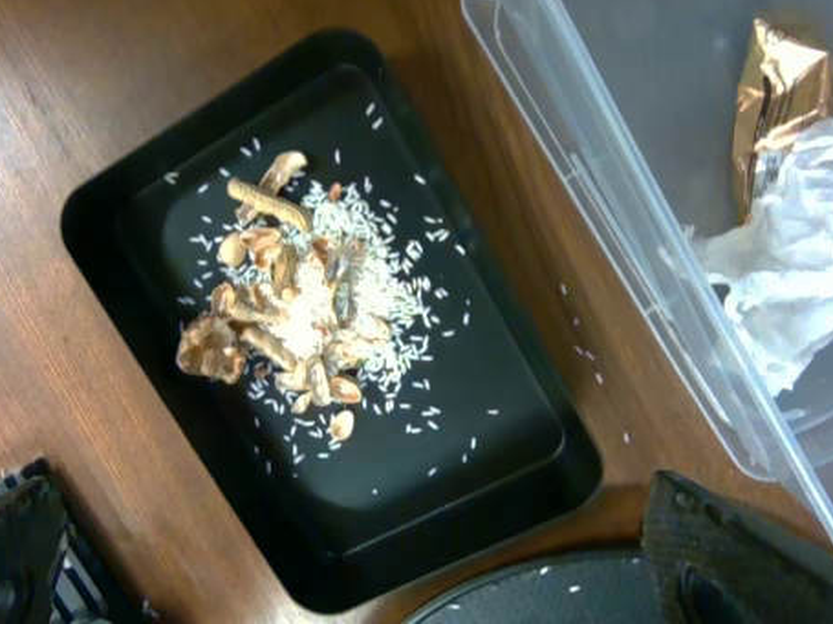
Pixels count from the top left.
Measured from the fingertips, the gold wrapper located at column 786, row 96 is 29.2 centimetres away.
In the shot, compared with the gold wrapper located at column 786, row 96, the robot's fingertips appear lower.
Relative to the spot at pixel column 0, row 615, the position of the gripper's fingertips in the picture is higher.
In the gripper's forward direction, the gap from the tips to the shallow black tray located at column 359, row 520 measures 19.5 centimetres.
